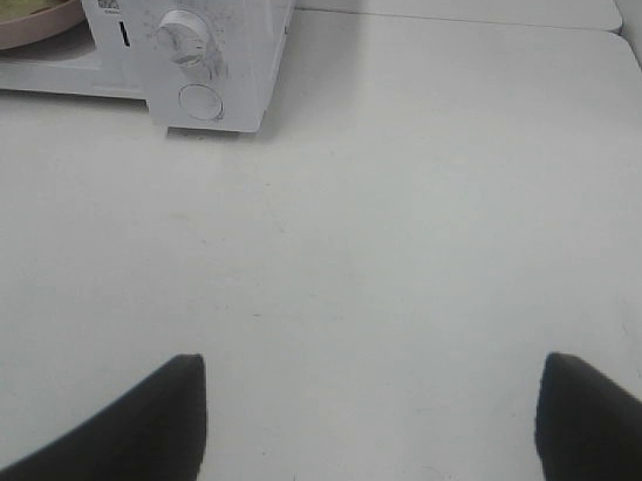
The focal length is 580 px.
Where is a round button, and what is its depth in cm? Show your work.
Location: (199, 100)
Opposite edges: (179, 102), (222, 102)
Size in the image = 222 − 179 = 43 px
Actual size ≈ 3.5 cm
Depth = focal length × actual size / size in the image = 580 × 3.5 / 43 = 47.2 cm
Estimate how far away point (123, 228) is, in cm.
46.2
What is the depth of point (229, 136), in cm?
53.8
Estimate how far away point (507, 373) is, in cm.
39.9
